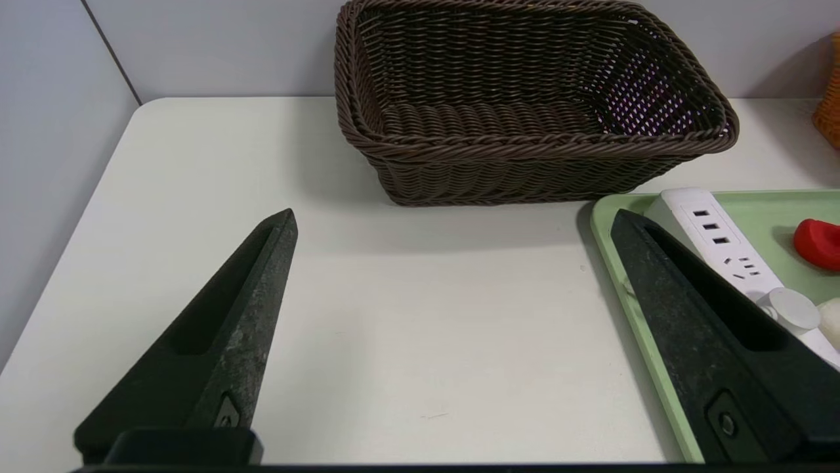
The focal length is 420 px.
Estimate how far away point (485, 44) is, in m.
0.411
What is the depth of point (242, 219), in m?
0.357
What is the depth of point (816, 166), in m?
0.436
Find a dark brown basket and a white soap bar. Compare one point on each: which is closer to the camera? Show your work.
Dark brown basket: at (517, 100), depth ≈ 45.6 cm
White soap bar: at (829, 307), depth ≈ 30.5 cm
Comparison: 30.5 < 45.6
Closer: white soap bar
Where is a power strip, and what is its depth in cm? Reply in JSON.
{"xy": [686, 211], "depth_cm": 34.3}
